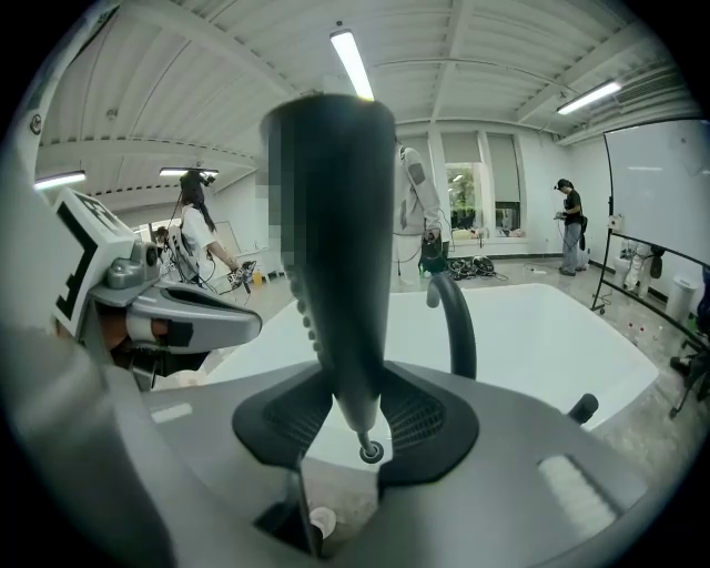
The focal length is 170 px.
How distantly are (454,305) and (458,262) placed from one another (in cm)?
268.4

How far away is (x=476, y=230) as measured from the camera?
2686mm

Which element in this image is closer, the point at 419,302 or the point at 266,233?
the point at 419,302

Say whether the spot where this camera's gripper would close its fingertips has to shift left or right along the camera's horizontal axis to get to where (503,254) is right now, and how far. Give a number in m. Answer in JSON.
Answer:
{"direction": "right", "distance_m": 2.784}

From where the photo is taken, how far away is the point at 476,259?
224.3 centimetres

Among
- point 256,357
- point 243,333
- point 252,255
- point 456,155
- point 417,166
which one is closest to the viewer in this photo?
point 243,333

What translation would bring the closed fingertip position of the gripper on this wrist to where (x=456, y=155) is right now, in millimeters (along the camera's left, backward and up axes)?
(-1794, -2243, 2313)

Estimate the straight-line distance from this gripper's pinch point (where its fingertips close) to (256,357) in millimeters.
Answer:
639

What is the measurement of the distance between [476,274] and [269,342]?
2639 millimetres

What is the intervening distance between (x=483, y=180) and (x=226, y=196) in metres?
6.061

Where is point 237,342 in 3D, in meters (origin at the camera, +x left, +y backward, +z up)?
(0.098, -0.117, -0.050)

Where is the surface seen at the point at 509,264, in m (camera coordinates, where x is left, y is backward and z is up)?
(-2.651, -2.327, 0.292)

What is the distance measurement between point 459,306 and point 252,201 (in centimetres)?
474.5

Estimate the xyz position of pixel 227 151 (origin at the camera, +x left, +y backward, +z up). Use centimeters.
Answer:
(238.6, -218.1, 240.5)

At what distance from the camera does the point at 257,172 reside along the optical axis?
323.6cm

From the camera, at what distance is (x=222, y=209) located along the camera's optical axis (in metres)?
3.828

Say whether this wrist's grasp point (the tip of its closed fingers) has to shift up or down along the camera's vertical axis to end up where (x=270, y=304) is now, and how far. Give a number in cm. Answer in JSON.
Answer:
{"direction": "down", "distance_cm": 32.0}

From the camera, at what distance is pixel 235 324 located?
0.114 metres

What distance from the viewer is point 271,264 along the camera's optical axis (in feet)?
12.487

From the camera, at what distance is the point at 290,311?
2.779 ft

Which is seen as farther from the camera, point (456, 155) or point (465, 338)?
point (456, 155)

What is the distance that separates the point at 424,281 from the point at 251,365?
2.312 m

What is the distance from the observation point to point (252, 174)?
3.287m

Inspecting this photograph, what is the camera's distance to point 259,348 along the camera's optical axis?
603 mm

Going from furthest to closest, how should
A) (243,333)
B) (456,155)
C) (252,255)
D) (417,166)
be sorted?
1. (252,255)
2. (456,155)
3. (417,166)
4. (243,333)

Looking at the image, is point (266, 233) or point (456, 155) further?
point (266, 233)

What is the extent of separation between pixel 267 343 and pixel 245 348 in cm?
9.8
